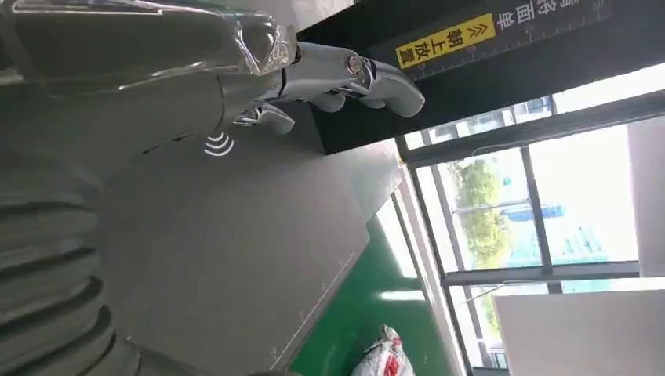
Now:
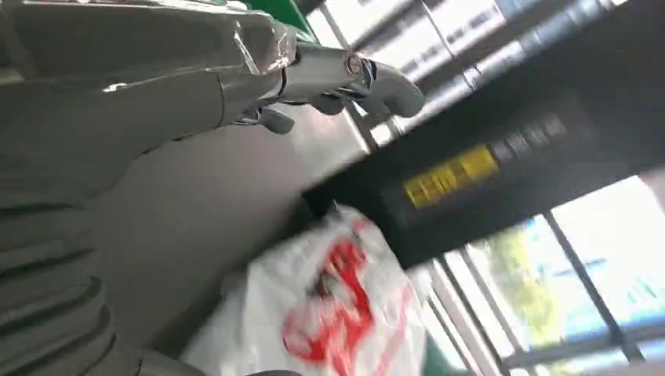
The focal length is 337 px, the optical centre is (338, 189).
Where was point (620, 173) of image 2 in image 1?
[616, 63]
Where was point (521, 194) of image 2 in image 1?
[511, 73]
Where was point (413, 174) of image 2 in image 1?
[407, 34]
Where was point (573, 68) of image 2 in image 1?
out of view
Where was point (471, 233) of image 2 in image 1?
[451, 108]
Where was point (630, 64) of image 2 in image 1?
out of view
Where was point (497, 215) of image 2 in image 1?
[481, 93]
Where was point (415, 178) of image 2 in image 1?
[408, 39]
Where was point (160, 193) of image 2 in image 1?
out of view
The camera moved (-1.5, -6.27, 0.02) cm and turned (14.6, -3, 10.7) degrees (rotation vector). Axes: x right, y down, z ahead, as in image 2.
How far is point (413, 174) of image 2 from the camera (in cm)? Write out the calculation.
Same point in image 1: (407, 34)
Lens distortion: small
Corrected for the turn = (407, 34) rotated by (-14.6, 3, -10.7) degrees = (399, 117)
Parallax in y = 117 - 174 = -57 px
Pixels from centre = 117 - 189 = -72 px
Depth = (focal length × move down - pixels from centre × move ahead) / parallax = (337 × (-6.27) - (-72) × 0.02) / (-57) = (-2112.99 - (-1.44)) / (-57) = -2111.55 / (-57) = 37.0 cm
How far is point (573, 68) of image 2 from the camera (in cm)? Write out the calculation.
Same point in image 1: out of view, so can't triangulate
Depth ≈ 29.0 cm
